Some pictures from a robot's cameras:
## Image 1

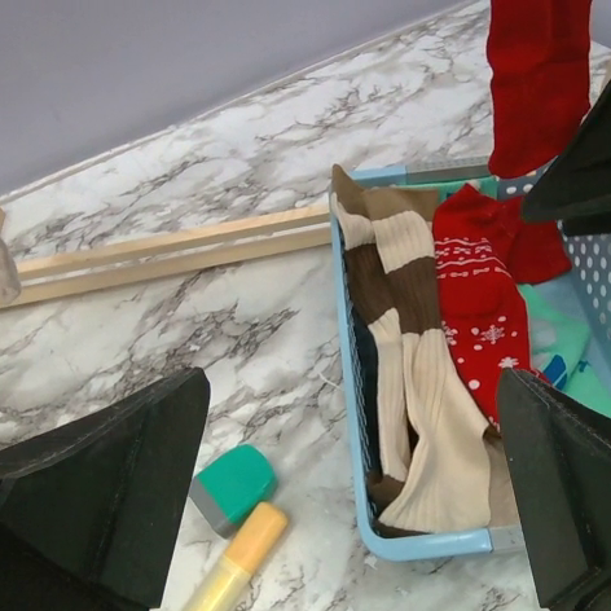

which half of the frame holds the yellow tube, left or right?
left
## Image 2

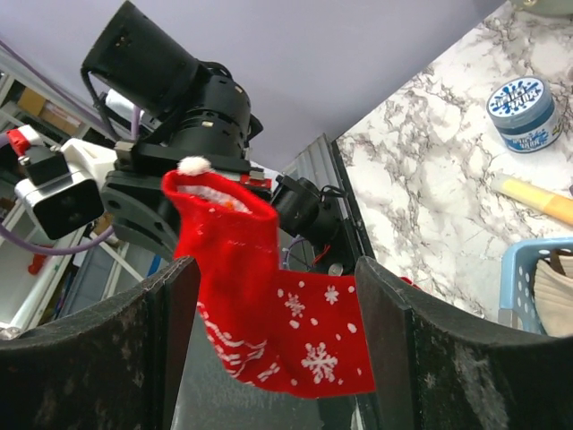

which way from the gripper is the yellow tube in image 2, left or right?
right
